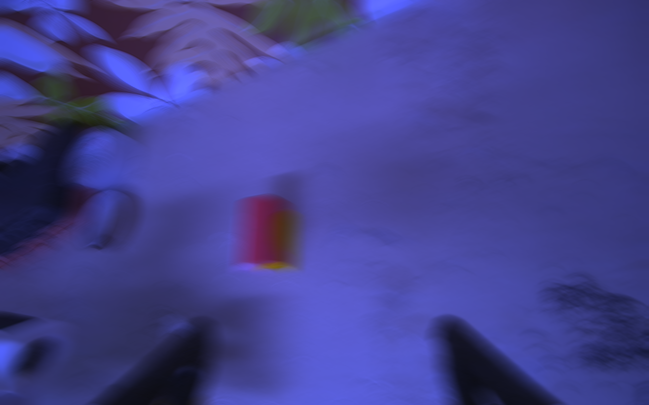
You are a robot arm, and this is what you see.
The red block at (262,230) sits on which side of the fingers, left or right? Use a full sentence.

Relative to the end effector, the red block at (262,230) falls on the left.

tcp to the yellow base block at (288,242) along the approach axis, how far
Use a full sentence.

Measured along the approach axis, the fingertips are short of the yellow base block at (288,242) by 0.136 m.

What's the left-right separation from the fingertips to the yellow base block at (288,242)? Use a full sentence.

Laterally, the yellow base block at (288,242) lies away from the gripper tips by 0.035 m to the left.

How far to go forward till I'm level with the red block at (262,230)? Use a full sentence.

Moving straight along its axis, the tool tip reaches the level of the red block at (262,230) after 0.120 m.

